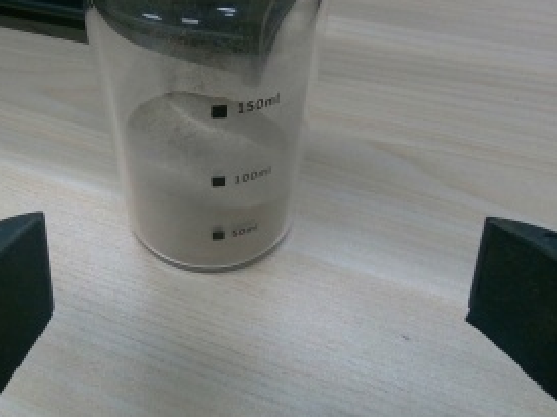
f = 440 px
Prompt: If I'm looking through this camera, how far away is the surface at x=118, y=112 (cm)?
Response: I'd estimate 13.1 cm.

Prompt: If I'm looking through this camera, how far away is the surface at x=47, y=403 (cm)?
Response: I'd estimate 13.0 cm.

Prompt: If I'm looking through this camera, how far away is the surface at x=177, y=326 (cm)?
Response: I'd estimate 15.3 cm.

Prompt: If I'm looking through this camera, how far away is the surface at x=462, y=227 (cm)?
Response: I'd estimate 19.9 cm.

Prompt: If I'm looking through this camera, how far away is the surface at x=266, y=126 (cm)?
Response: I'd estimate 13.4 cm.

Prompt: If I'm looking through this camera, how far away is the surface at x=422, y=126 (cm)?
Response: I'd estimate 24.0 cm.

